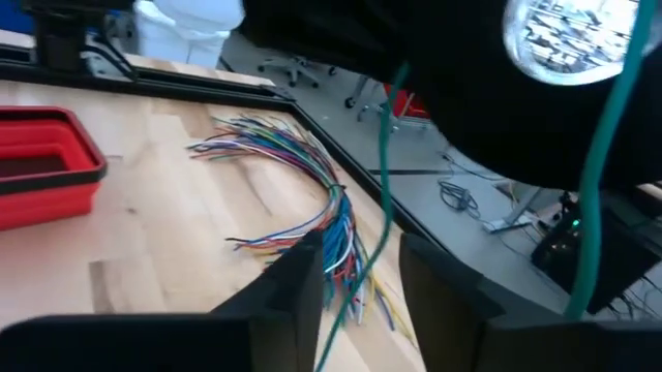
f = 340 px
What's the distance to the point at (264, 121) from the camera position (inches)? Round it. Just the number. 23
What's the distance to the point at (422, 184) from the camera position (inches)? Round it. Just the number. 102
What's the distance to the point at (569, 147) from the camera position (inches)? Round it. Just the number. 3
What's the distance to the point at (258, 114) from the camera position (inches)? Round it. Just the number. 24
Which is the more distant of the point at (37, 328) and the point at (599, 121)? point at (599, 121)
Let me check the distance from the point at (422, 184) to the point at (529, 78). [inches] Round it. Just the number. 103
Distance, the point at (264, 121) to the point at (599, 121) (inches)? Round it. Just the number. 22
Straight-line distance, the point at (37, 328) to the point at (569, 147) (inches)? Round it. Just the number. 3
